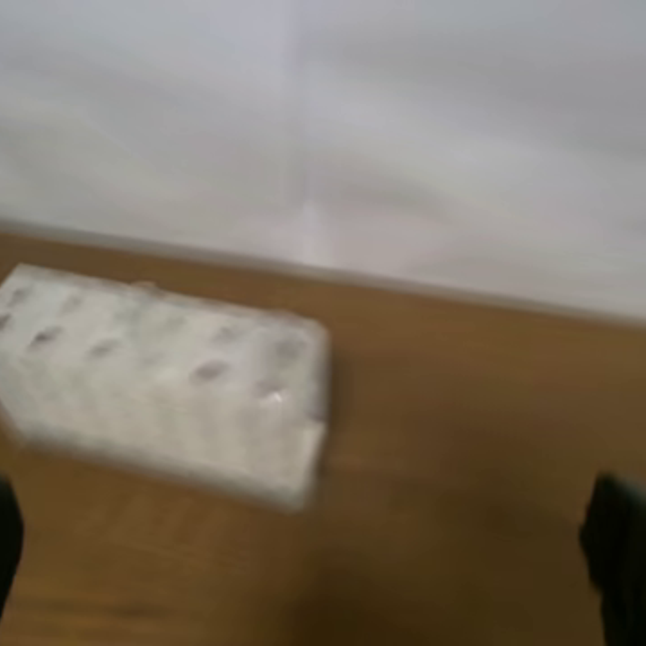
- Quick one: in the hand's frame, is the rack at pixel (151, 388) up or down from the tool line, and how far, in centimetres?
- 8 centimetres down
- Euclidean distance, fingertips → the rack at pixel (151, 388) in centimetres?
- 19 centimetres
